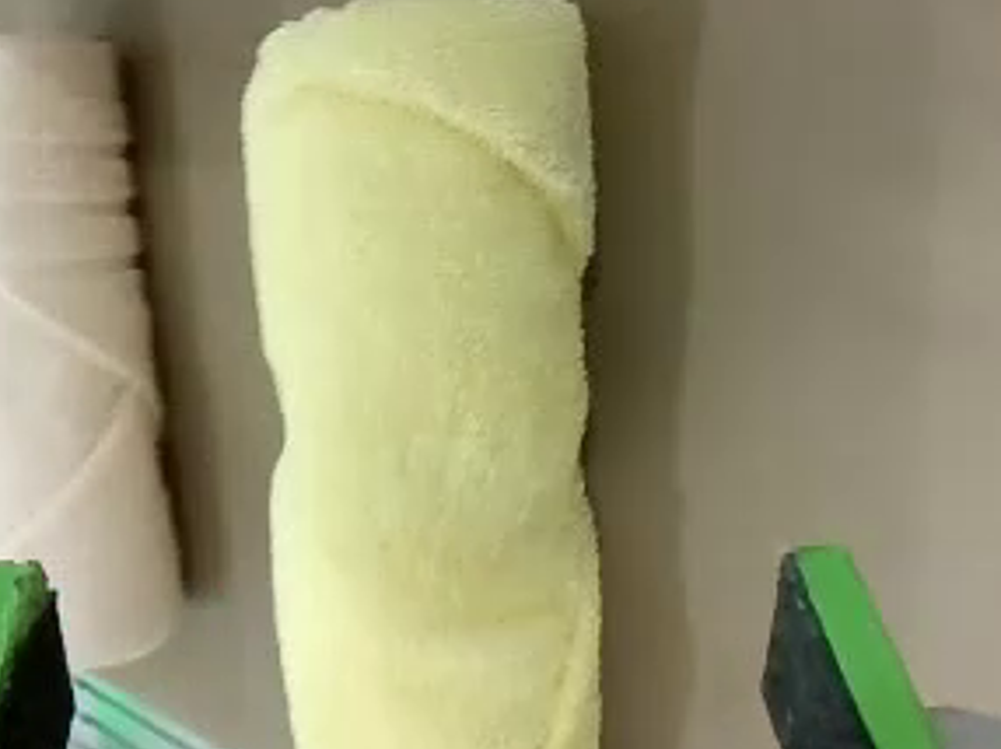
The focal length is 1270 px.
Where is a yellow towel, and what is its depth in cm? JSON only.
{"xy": [428, 404], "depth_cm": 26.6}
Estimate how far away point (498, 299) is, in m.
0.265
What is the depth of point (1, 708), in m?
0.111
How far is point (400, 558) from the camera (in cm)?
27.1
